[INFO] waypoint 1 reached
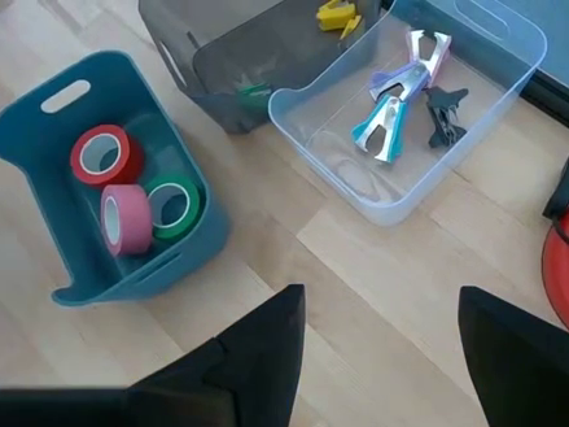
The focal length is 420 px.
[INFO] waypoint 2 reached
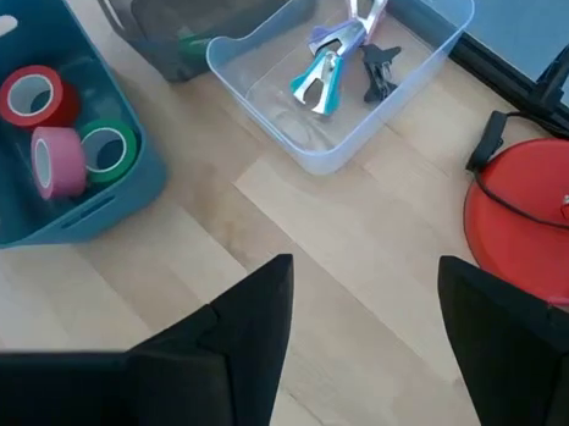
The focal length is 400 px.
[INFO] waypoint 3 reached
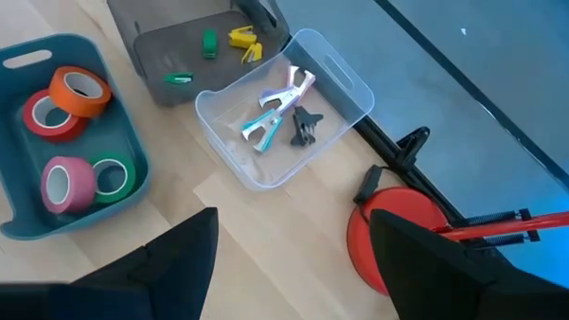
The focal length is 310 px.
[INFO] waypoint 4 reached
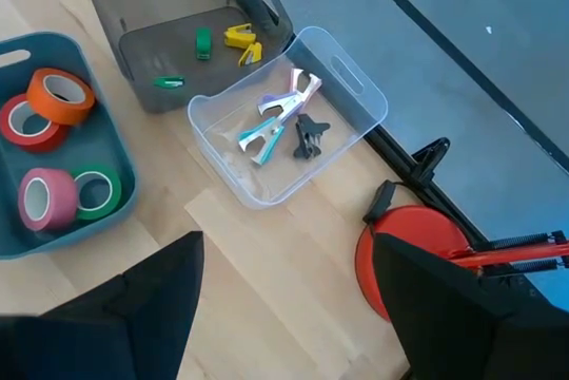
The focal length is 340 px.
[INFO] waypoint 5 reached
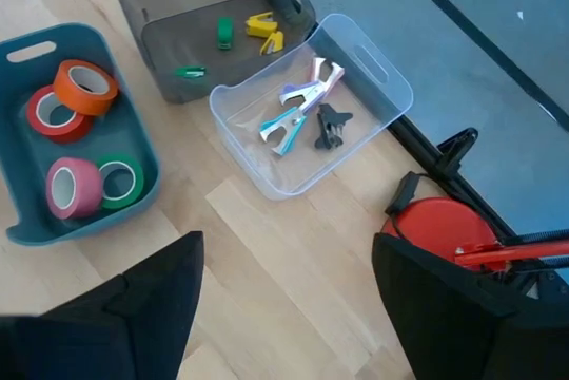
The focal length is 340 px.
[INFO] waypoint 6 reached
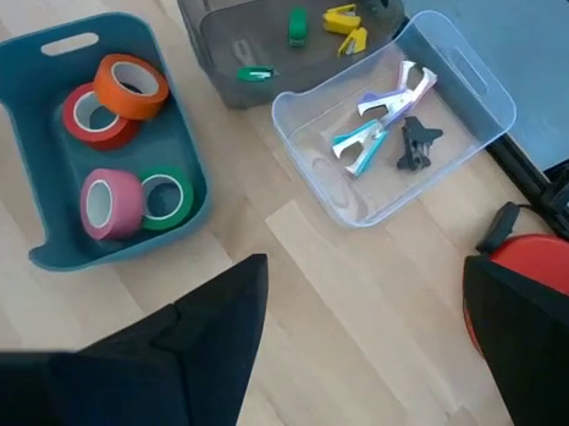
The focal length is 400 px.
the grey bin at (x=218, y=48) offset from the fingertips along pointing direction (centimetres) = 37
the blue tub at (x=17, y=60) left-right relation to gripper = left
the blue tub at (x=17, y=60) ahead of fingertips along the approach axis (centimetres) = 26
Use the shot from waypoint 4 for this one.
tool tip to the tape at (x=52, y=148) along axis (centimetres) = 28
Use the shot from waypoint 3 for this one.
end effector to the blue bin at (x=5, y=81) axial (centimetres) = 26
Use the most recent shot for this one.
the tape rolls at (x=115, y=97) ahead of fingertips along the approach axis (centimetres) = 27
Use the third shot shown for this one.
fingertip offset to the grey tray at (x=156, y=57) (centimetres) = left: 17, up: 5, forward: 37
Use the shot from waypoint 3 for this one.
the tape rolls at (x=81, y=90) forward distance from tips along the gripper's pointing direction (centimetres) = 29
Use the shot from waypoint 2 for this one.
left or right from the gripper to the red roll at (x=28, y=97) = left
